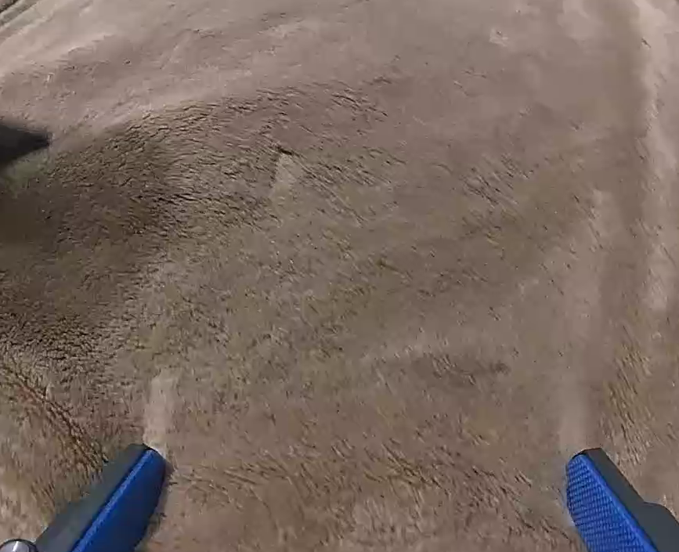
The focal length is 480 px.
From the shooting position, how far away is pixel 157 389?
12.4 cm

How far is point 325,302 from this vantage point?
0.134 meters

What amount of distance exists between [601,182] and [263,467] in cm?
14.3

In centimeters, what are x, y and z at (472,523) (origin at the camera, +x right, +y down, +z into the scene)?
(3.2, 5.9, 10.2)

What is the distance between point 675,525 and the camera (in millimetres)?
68

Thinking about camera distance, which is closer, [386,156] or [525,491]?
[525,491]

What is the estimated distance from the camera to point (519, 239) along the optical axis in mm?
141

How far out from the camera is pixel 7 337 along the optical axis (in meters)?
0.132

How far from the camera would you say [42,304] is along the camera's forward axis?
5.46 inches

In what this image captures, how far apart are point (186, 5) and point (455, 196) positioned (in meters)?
0.176

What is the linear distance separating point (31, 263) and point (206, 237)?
0.223 ft

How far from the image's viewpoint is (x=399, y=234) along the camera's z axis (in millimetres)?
143

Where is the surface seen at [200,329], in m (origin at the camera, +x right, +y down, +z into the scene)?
(-0.039, 0.015, 0.133)

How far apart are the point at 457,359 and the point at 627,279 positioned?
6.3 cm

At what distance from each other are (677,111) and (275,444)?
211mm

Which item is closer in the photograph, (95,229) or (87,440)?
(87,440)

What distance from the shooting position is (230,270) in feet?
0.466

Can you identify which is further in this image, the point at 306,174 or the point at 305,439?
the point at 306,174

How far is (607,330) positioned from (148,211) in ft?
0.492

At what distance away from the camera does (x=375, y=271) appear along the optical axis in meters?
0.138

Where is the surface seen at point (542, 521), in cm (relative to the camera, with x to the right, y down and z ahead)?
(5.0, 6.0, 10.1)
